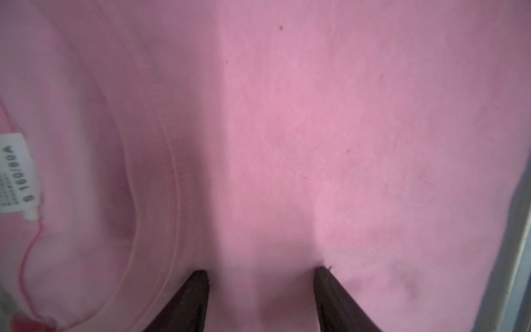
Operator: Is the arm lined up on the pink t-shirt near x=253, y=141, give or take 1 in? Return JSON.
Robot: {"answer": false}
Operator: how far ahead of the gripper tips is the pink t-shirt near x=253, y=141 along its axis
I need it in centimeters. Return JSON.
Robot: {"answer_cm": 1.4}
